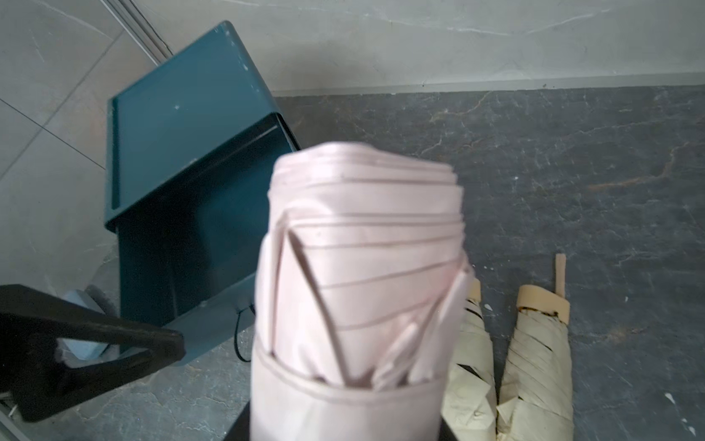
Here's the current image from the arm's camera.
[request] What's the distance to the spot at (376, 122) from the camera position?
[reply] 528 mm.
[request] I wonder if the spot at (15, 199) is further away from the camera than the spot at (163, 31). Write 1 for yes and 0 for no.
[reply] 0
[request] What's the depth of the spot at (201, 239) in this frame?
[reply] 301 mm.
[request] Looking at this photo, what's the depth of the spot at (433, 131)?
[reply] 485 mm.
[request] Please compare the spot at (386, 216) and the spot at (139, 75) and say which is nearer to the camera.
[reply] The spot at (386, 216).
